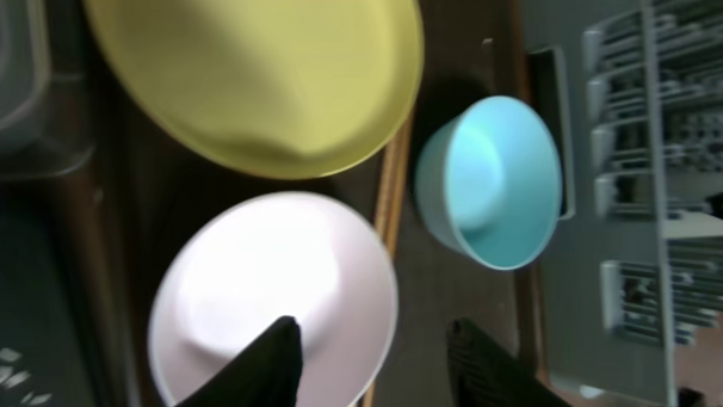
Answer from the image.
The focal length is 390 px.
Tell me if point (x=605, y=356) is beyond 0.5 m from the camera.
no
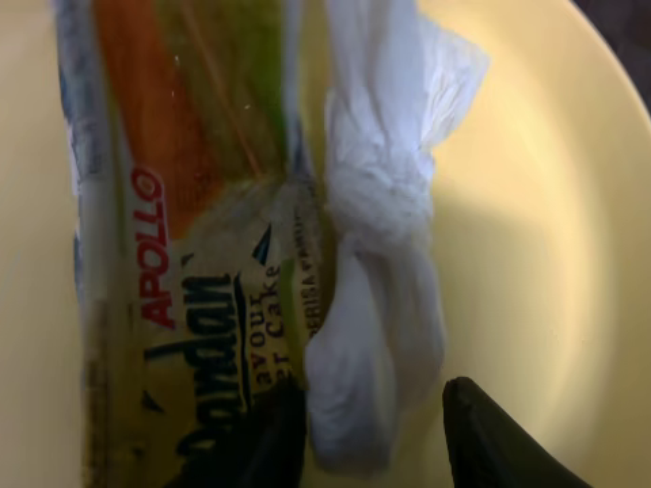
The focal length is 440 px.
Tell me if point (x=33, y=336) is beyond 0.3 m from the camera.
no
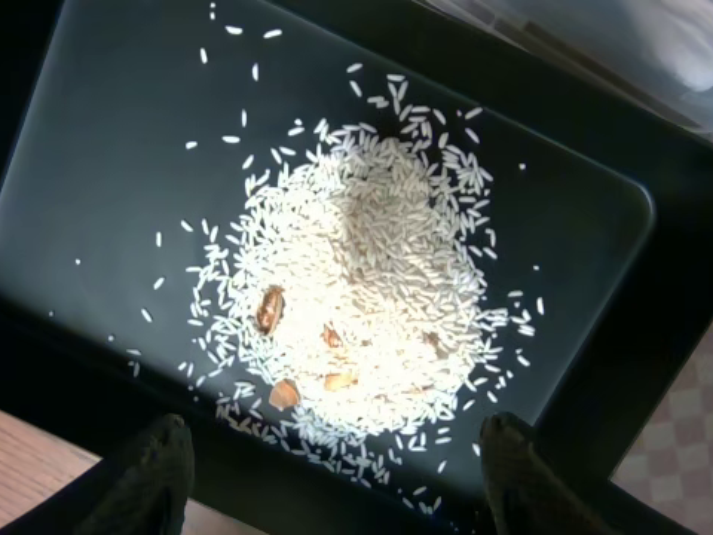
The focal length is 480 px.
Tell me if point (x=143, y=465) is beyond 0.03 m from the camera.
yes
